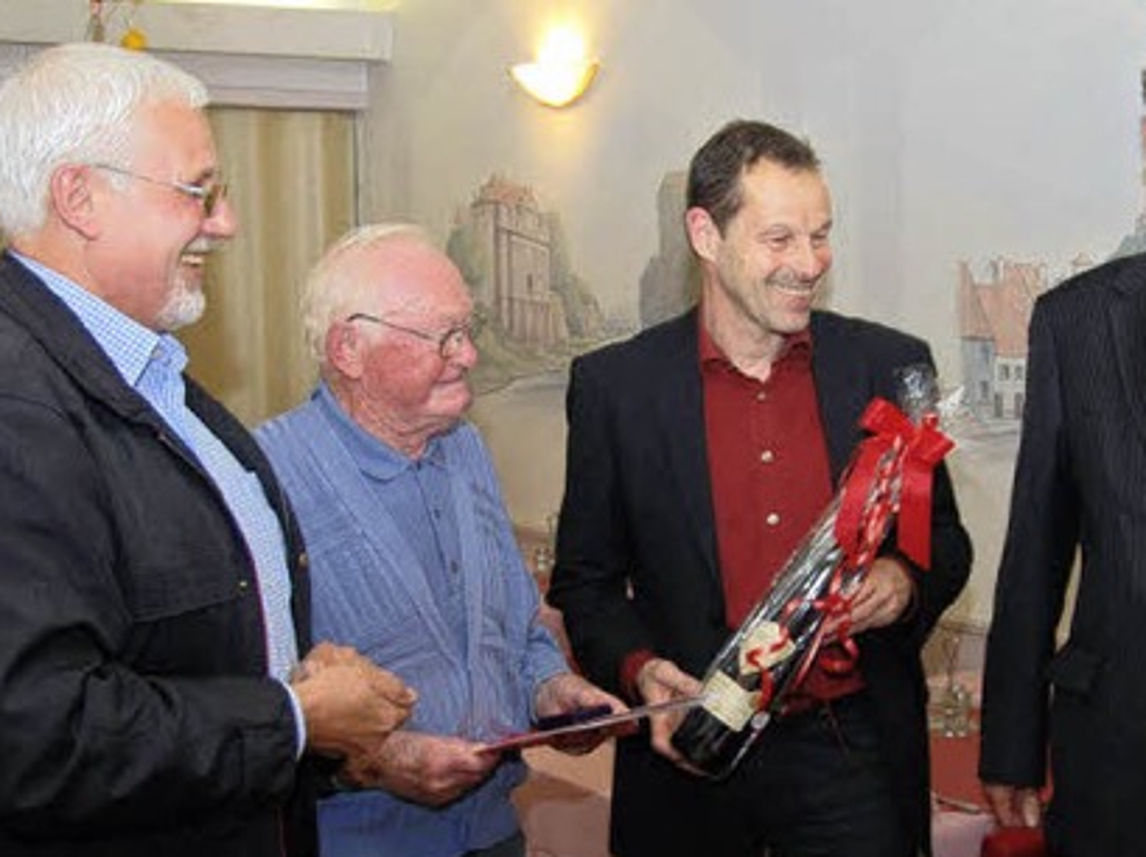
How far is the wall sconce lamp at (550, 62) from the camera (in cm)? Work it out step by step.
Endpoints: (528, 96), (588, 38)
Actual size ≈ 31.4 cm
Apparent size = √((588 − 528)² + (96 − 38)²) = 83 px
Focal length ≈ 1740 px
Depth = focal length × actual size ÷ apparent size = 1740 × 31.4 ÷ 83 = 658.3 cm
